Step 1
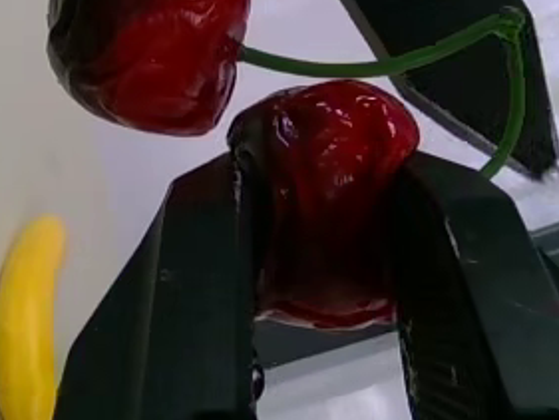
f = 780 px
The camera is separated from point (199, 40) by 105 mm.
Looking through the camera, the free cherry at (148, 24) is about 102 mm away.
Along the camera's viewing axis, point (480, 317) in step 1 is 66 mm out.
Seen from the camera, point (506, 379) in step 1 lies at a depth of 63 mm.
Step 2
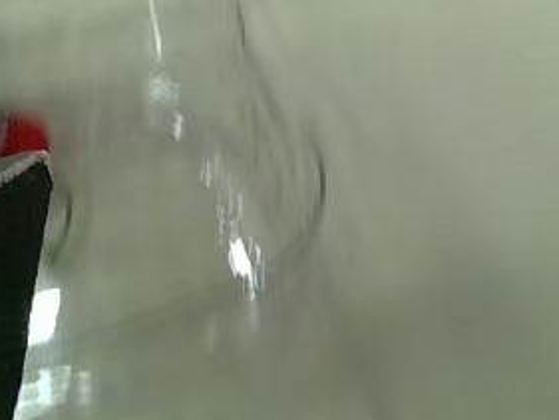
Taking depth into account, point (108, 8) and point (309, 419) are 203 mm apart.
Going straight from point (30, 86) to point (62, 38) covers 30 mm.
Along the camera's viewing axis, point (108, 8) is 349 mm out.
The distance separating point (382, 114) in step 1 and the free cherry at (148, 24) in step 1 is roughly 34 mm.
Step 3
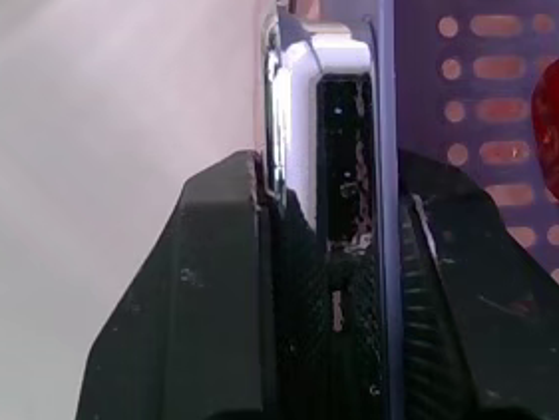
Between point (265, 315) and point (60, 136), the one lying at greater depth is point (60, 136).
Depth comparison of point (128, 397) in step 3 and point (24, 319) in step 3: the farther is point (24, 319) in step 3.
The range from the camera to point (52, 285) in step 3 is 192 mm.
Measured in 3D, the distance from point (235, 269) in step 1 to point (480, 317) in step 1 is 22 mm.
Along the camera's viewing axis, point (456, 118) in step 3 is 141 mm out.
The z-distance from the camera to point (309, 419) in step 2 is 255 mm.
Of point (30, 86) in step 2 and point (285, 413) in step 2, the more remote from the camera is point (30, 86) in step 2.
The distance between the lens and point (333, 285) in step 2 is 277 mm.
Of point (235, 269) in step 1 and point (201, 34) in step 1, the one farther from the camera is point (201, 34) in step 1.
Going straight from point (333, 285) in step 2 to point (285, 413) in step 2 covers 47 mm.
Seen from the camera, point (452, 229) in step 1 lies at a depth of 75 mm.
